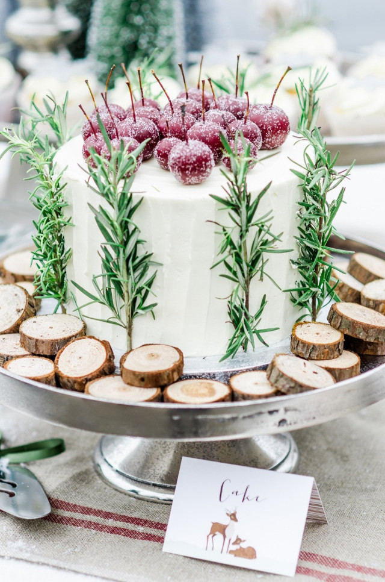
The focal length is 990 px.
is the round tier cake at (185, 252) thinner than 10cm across Nope.
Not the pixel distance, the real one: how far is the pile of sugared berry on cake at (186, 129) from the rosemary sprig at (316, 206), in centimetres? 9.7cm.
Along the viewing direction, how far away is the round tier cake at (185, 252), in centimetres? 61.7cm.
